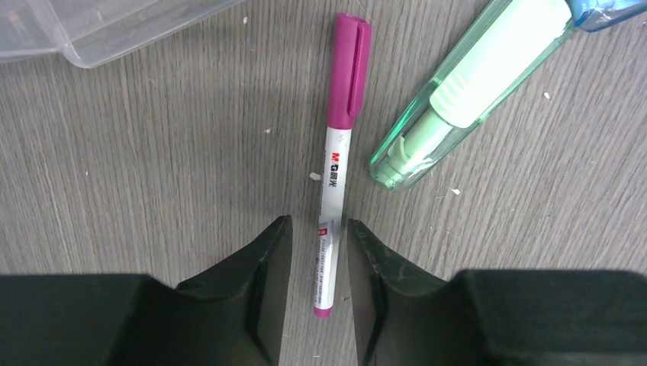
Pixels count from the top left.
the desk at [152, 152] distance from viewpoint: 15.9cm
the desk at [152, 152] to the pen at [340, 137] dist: 9.4cm
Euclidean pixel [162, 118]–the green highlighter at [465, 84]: 13.0cm
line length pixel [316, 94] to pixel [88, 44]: 10.3cm
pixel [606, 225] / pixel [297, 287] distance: 14.5cm
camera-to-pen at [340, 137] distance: 13.2cm
